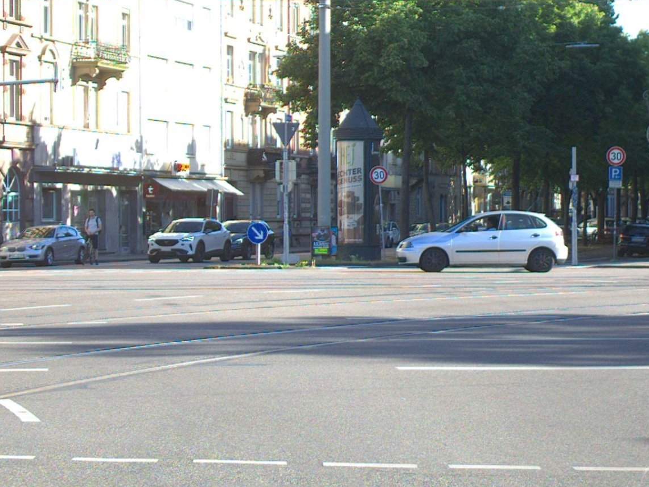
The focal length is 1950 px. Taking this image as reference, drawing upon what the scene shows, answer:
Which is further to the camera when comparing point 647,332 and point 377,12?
point 377,12

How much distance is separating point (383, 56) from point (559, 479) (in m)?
57.2

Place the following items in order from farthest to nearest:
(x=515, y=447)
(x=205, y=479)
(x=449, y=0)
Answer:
(x=449, y=0) > (x=515, y=447) > (x=205, y=479)

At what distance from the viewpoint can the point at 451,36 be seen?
6900cm

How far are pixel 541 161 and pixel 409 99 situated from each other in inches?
428

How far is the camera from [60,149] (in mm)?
77351

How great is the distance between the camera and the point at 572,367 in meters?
17.3

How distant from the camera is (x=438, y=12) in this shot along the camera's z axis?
6840cm

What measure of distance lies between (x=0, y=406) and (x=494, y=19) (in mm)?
55923

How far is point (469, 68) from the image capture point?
68.3m

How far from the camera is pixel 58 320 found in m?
23.7

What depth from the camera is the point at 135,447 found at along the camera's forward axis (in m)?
11.5

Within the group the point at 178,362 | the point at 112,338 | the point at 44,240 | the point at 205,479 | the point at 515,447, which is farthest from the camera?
the point at 44,240

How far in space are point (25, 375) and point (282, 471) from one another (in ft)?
19.3

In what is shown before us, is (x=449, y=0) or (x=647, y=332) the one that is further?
(x=449, y=0)

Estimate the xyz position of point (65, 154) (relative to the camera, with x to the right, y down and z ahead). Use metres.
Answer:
(-10.30, -3.52, 77.70)

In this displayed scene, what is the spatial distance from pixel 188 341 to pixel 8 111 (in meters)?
54.9

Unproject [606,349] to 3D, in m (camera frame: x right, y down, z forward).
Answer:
(2.79, 1.04, 19.30)

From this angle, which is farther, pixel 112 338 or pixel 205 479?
pixel 112 338

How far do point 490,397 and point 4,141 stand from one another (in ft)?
197

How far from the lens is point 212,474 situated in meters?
10.5

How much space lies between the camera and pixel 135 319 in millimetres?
23566

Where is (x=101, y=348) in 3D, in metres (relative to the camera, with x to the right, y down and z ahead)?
(-2.16, 1.01, 18.84)
